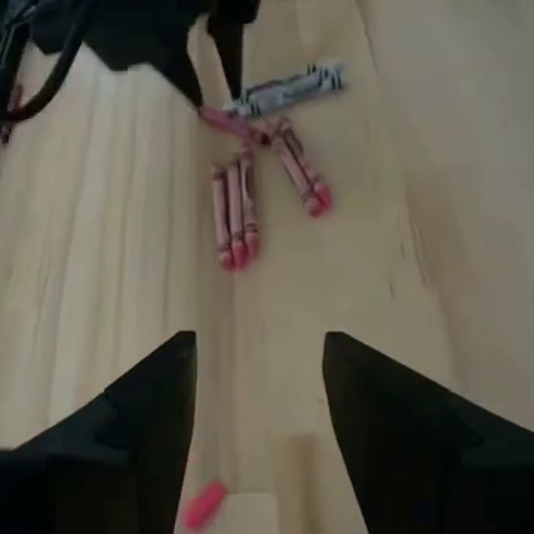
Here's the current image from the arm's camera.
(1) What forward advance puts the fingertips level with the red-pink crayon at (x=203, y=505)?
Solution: 9.2 cm
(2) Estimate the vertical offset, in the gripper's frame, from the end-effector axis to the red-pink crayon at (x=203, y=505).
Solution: 14.0 cm down
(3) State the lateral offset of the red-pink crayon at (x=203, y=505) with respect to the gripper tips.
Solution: 2.1 cm left
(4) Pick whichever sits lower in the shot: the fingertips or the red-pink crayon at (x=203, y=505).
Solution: the red-pink crayon at (x=203, y=505)
